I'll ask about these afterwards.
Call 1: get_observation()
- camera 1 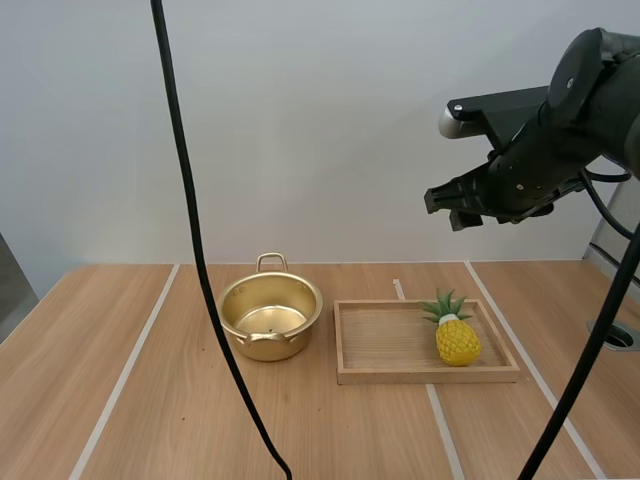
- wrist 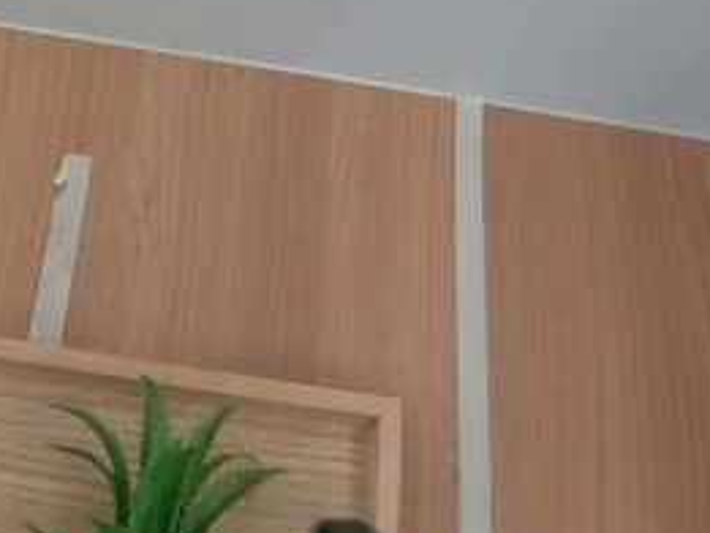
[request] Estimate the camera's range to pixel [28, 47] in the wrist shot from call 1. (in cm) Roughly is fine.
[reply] 44 cm.
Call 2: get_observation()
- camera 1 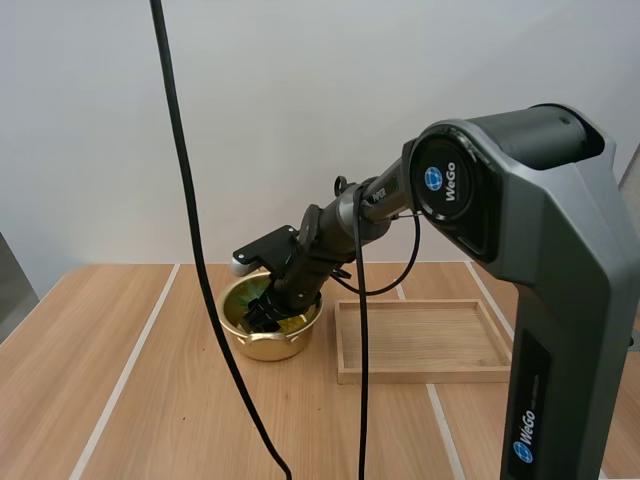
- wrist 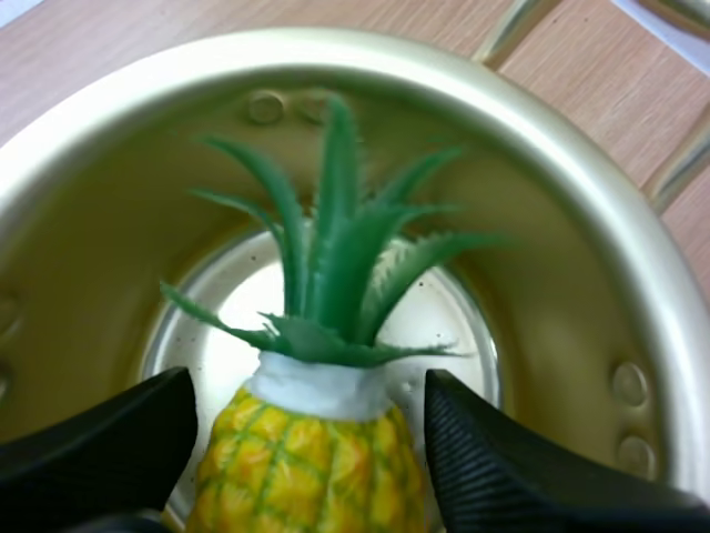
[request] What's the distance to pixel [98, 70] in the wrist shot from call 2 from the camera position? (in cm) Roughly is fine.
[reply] 16 cm.
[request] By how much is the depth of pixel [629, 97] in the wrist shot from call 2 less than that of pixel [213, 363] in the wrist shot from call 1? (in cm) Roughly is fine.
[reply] 24 cm.
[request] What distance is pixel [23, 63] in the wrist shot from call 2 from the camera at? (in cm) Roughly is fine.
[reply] 16 cm.
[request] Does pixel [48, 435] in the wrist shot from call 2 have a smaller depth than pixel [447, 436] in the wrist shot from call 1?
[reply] Yep.
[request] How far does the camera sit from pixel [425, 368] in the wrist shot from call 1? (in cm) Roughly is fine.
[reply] 41 cm.
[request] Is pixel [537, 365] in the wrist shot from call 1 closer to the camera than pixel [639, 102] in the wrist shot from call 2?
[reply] Nope.
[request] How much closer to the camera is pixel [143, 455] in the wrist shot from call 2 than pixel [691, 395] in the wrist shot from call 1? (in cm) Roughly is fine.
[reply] 35 cm.
